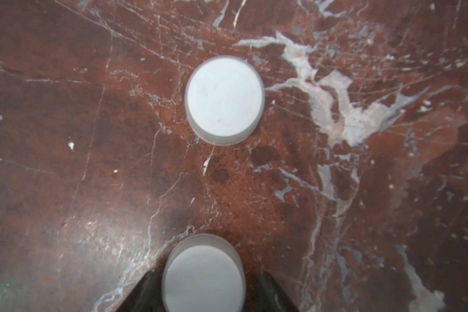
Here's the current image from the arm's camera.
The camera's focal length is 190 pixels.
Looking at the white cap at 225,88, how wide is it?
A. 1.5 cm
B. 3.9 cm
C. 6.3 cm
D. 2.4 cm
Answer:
B
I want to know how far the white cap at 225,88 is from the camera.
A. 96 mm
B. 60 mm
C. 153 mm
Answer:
A
